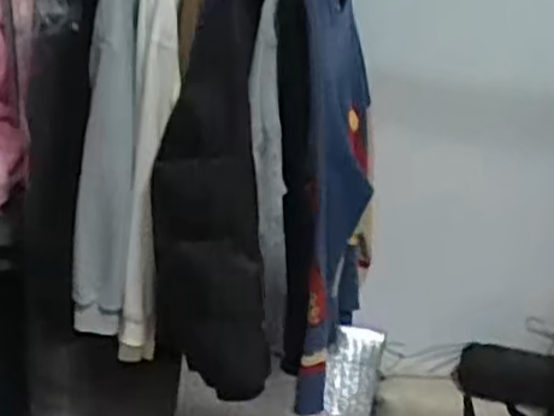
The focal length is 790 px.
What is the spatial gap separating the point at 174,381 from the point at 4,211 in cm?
52.8

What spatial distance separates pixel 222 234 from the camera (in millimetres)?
1396

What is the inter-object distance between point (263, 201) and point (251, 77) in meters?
0.219

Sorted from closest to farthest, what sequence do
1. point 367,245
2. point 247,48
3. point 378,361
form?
1. point 247,48
2. point 367,245
3. point 378,361

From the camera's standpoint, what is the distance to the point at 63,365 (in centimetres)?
168.7

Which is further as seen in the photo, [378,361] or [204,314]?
[378,361]

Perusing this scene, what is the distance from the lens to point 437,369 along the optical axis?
2.162 m

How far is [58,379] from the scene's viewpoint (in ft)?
5.629

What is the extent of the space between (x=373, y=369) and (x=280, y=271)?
68.9 centimetres

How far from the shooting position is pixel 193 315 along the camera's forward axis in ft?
5.317

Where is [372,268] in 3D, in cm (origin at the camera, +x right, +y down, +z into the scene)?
(23.1, 14.5, 188.8)

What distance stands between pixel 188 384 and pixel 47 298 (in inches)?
17.85

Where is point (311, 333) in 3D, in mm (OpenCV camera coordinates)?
(65, 237, 1480)

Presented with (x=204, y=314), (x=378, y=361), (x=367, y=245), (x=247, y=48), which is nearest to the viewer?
(x=247, y=48)

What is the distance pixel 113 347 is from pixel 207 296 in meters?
0.253

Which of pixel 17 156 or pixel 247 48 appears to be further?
pixel 17 156

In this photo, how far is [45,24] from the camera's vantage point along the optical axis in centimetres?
139.4

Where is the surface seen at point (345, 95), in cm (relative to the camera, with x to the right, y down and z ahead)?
(13.8, -22.5, 160.2)

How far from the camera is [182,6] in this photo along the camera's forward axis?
1395mm

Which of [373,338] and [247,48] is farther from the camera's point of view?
[373,338]

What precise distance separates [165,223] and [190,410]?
752 mm

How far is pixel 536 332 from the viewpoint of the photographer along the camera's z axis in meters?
2.203

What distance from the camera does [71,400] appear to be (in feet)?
5.838
